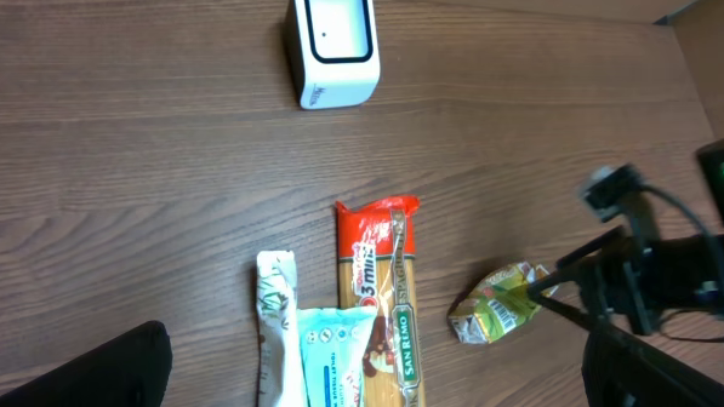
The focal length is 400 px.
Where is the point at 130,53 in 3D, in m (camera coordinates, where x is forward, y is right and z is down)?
(0.405, -0.237, -0.153)

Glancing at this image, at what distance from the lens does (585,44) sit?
27.11 inches

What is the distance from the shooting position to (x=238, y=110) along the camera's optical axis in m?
0.432

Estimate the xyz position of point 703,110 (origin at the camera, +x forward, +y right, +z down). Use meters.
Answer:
(0.784, 0.700, -0.190)

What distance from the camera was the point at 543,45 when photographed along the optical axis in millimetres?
646

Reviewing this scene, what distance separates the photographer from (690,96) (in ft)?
2.554

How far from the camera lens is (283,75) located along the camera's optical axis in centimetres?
46.1

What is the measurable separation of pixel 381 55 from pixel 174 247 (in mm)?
345

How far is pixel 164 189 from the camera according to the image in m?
0.386

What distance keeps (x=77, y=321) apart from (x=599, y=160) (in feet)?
2.346

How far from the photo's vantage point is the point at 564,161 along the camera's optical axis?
599 mm

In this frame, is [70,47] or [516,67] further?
[516,67]

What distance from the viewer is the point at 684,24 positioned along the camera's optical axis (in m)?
0.786

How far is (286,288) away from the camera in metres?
0.356

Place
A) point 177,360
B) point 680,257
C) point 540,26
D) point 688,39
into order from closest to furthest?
point 680,257, point 177,360, point 540,26, point 688,39

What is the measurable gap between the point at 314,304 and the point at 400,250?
0.106 meters

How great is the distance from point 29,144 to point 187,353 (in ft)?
0.768

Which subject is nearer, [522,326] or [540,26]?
[522,326]

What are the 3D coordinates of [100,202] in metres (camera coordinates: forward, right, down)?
(0.364, -0.240, -0.001)

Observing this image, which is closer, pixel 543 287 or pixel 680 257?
pixel 680 257

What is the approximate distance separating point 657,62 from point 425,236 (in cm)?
66.9

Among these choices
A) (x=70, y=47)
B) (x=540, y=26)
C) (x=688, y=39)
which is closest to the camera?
(x=70, y=47)

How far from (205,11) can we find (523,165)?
0.457 m
